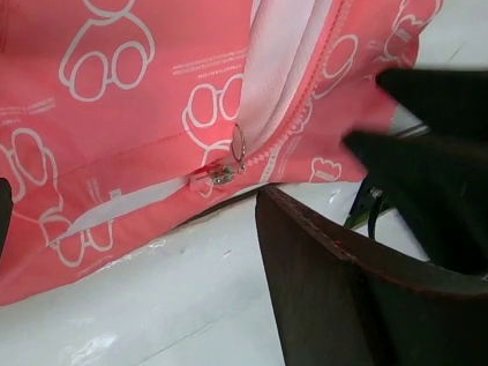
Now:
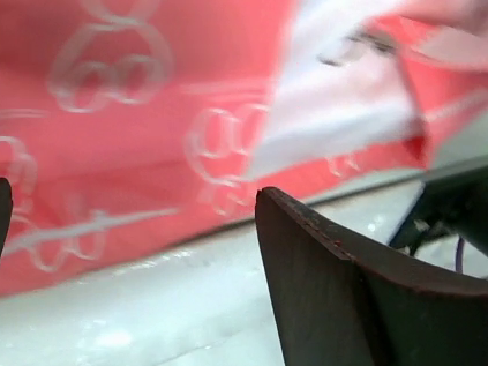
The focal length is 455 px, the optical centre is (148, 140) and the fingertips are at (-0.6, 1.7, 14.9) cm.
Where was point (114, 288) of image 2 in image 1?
[98, 284]
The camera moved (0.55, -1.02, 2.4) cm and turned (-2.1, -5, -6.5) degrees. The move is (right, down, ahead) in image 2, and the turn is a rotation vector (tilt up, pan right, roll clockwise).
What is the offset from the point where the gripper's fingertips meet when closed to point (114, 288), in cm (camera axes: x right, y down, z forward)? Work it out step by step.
In image 1: (98, 284)
Lens distortion: small
Corrected for the turn = (98, 284) rotated by (2.1, 5, 6.5) degrees = (123, 261)
Disparity in y = 261 - 288 = -27 px
Pixels from centre = 261 - 140 = 121 px
Depth = (focal length · move down - pixels from centre · move ahead) / disparity = (455 · (-1.02) - 121 · 2.4) / (-27) = (-464.1 - 290.4) / (-27) = -754.5 / (-27) = 27.9 cm
Right of the camera = (x - centre x) · depth / focal length = (114 - 148) · 27.9 / 455 = -2.1 cm
Down from the camera = (y - centre y) · depth / focal length = (288 - 140) · 27.9 / 455 = 9.1 cm
From the fingertips = (right, down, depth) - fingertips = (-2.1, 9.1, 27.9) - (-0.6, 1.7, 14.9) = (-1.5, 7.4, 13.0) cm
Between the fingers? no
